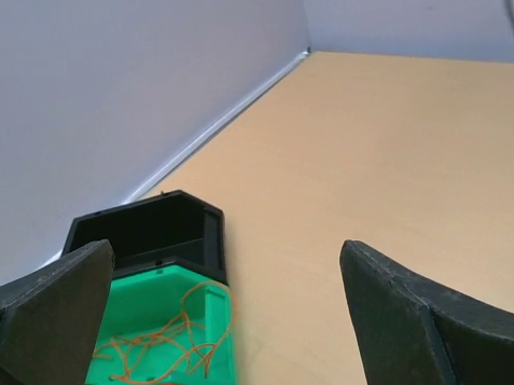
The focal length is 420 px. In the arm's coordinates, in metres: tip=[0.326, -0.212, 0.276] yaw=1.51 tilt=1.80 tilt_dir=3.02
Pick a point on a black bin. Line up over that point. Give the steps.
Black bin: pixel (166, 229)
Spot straight below the gripper: below the picture
Gap right in the picture ≈ -0.151 m
Gap up in the picture ≈ 0.284 m
Picture right, in the arm's axes = (cos(yaw), sin(yaw)) = (cos(1.51), sin(1.51)) = (0.061, 0.998)
Picture up, in the arm's axes = (-sin(yaw), cos(yaw)) = (-0.998, 0.061)
Move = gap right * picture right + gap up * picture up = -0.151 * (0.061, 0.998) + 0.284 * (-0.998, 0.061) = (-0.293, -0.133) m
Target = tip + move = (0.326, -0.212) + (-0.293, -0.133) = (0.033, -0.345) m
Length of the move = sqrt((-0.293)^2 + (-0.133)^2) = 0.322 m
Lined up to begin with (within 0.02 m)? 0.322 >= 0.02, so no
